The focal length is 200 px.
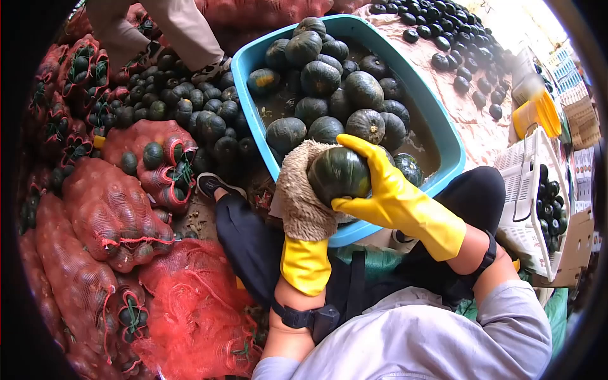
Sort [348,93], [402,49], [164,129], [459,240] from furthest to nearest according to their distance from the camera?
[402,49], [164,129], [348,93], [459,240]

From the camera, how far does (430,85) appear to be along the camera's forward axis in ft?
2.296

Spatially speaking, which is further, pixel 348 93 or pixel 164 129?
pixel 164 129

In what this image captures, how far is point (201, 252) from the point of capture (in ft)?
2.148

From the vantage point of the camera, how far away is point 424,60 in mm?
718

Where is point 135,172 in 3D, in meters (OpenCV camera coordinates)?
(-0.675, -0.053, 0.519)

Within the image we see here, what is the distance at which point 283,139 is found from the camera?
1.260ft

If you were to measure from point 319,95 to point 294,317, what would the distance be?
452 millimetres

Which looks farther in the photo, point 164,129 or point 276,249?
point 164,129

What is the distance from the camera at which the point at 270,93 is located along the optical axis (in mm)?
498

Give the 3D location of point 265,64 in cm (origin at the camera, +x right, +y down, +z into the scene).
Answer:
(-13.2, -35.4, 47.4)

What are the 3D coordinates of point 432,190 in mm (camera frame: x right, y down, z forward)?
(262, 8, 359)

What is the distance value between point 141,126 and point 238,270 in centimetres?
76.9

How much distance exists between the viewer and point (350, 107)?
37.6 centimetres

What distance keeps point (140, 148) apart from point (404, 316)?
0.914m

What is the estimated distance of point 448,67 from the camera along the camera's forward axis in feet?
2.209

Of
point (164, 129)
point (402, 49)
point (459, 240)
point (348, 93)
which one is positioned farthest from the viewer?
point (402, 49)

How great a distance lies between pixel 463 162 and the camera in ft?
1.173

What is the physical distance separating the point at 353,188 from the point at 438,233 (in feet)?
0.456

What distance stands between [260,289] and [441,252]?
0.300m

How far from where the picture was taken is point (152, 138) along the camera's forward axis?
55.5cm

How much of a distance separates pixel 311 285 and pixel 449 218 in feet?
0.756

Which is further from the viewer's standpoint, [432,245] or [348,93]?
[348,93]
